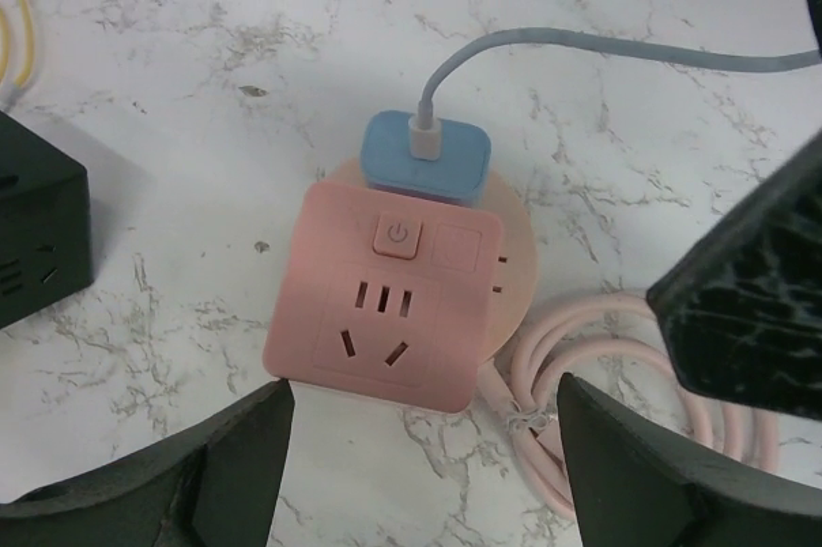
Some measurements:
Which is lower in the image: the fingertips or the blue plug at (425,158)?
the fingertips
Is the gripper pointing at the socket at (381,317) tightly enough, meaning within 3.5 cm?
yep
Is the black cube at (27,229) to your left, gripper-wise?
yep
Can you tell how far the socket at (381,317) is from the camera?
14.8 cm
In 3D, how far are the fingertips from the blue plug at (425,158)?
7.8 cm
